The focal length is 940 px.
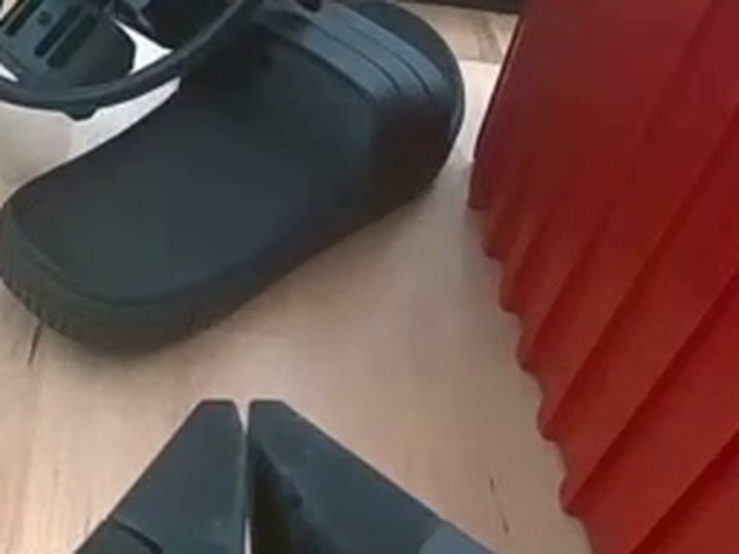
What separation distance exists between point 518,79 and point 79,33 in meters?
0.191

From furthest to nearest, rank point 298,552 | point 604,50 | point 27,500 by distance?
point 604,50, point 27,500, point 298,552

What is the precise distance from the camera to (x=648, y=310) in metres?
0.298

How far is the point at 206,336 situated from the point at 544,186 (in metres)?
0.140

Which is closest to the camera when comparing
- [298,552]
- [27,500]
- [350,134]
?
[298,552]

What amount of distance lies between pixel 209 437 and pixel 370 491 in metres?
0.019

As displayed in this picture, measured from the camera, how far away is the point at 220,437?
9.2 centimetres

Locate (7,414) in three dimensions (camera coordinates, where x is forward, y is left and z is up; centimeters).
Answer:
(30.4, 12.4, -4.7)

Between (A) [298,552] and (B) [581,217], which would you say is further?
(B) [581,217]

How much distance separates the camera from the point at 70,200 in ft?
1.110

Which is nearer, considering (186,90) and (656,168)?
(656,168)

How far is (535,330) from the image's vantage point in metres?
0.373

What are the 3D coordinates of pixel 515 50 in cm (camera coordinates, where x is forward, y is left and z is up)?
(41.8, -5.8, 9.5)

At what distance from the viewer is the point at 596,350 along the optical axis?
32.6 centimetres

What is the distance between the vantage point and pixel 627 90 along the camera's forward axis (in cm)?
31.5

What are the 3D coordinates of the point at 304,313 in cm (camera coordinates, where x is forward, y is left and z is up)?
(37.6, 2.7, -1.4)

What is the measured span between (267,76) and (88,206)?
9.8 centimetres

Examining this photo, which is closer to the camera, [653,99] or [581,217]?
[653,99]

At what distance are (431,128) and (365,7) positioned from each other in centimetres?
7.1

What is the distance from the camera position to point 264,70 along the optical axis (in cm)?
39.0

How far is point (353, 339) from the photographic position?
375mm

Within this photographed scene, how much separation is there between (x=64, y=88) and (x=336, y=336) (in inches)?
5.65

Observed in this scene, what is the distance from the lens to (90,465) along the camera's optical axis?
301mm
